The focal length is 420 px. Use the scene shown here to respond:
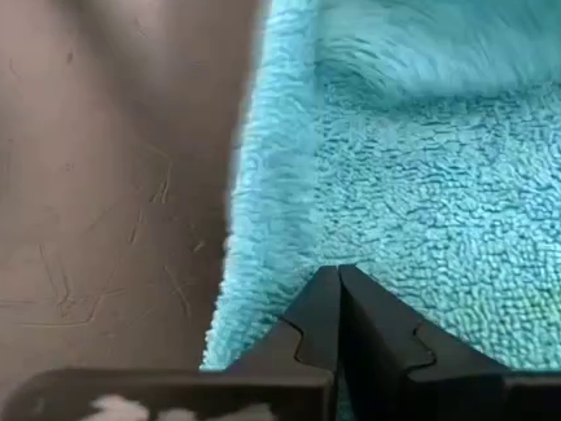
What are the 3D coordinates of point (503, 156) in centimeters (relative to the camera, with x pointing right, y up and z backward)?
(6.4, 1.6, -11.7)

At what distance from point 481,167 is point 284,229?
0.192ft

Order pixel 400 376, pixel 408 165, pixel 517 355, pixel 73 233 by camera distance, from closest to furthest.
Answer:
1. pixel 400 376
2. pixel 517 355
3. pixel 408 165
4. pixel 73 233

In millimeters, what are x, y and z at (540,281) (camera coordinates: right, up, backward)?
(66, -18, -103)

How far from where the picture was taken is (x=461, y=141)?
121 millimetres

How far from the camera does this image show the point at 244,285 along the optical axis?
10.9 cm

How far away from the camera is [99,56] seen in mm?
195

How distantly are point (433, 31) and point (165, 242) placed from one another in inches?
4.25

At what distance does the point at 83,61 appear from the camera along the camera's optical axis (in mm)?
195

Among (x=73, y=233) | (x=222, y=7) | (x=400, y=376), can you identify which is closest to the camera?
(x=400, y=376)

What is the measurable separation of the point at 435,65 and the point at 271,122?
5.5cm

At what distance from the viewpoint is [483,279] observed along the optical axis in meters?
0.105

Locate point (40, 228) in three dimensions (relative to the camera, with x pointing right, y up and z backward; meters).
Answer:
(-0.083, -0.006, -0.148)

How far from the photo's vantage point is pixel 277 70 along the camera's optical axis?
0.129 m

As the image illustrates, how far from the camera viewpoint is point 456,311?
103 millimetres

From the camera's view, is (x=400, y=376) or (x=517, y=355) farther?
(x=517, y=355)

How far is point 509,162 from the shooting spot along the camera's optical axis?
11.6 cm

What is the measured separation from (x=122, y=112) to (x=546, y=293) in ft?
0.524

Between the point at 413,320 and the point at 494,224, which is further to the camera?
the point at 494,224

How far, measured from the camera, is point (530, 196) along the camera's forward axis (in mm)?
111

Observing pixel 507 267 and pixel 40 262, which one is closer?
pixel 507 267

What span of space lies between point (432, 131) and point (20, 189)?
0.149 metres

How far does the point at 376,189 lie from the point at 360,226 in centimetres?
1.2
